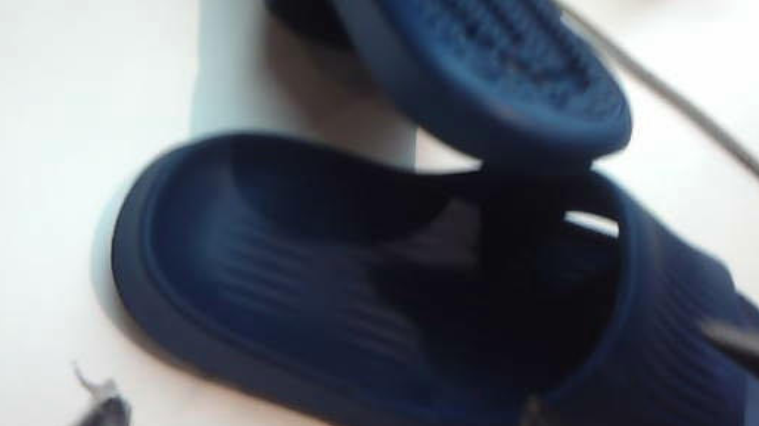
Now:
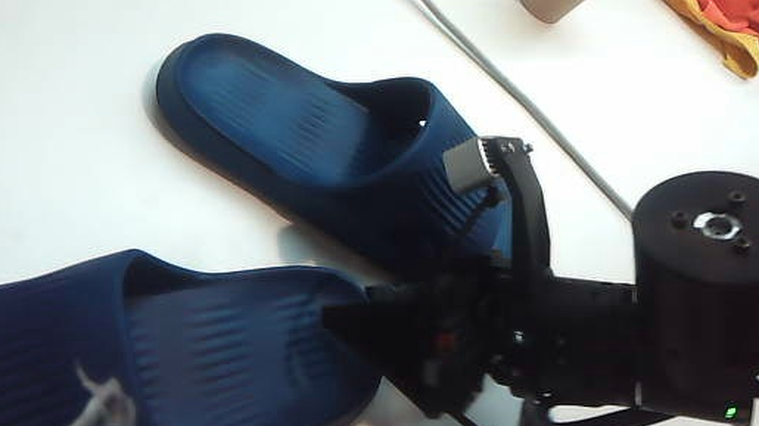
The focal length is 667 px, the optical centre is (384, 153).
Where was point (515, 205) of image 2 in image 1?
moved
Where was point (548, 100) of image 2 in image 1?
[706, 92]
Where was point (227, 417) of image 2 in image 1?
out of view
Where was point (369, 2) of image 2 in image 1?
out of view
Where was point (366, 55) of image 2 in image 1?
hidden
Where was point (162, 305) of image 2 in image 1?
out of view
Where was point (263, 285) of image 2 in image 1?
out of view
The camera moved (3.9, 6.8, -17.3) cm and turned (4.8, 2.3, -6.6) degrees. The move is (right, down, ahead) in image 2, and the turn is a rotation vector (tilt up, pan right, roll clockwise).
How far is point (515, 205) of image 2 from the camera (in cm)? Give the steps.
Same point in image 1: it moved, so can't triangulate
Depth by eye ≈ 32.6 cm
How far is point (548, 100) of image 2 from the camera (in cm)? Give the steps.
Same point in image 1: (706, 92)
Lens distortion: small
Corrected for the turn = (706, 92) rotated by (-4.8, -2.3, 6.6) degrees = (675, 184)
Parallax in x = 675 - 548 = 127 px
Pixels from centre = 675 - 384 = 291 px
Depth = (focal length * move right - pixels from centre * move ahead) / parallax = (667 * 3.9 - 291 * (-17.3)) / 127 = (2601.3 - (-5034.3)) / 127 = 7635.6 / 127 = 60.1 cm
